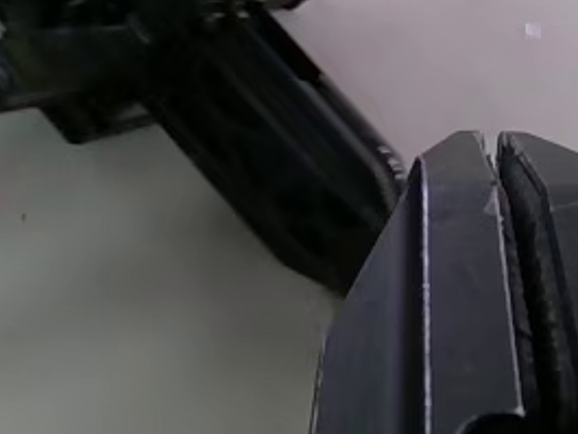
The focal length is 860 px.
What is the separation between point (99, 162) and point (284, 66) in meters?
0.050

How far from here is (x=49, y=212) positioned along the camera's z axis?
184mm

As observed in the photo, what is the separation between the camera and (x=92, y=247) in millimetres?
182

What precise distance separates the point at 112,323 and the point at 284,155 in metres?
0.048

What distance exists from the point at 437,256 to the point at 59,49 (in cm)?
10.5

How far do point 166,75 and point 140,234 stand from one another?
35mm

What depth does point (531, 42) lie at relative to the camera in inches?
9.35

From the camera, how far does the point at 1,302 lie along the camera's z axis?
0.573ft

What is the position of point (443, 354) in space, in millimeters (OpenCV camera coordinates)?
(11, 10, 62)

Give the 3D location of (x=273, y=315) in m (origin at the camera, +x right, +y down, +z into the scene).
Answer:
(-0.003, 0.020, 0.183)

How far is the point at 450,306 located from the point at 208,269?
123 millimetres

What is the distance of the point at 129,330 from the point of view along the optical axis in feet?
0.580

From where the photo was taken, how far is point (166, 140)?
0.644ft

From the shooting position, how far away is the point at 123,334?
0.176 metres

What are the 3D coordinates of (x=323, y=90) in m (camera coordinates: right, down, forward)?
(0.007, -0.025, 0.170)

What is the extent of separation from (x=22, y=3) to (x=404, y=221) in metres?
0.117

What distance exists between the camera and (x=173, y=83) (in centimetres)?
17.2

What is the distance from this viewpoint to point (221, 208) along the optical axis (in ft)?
0.629
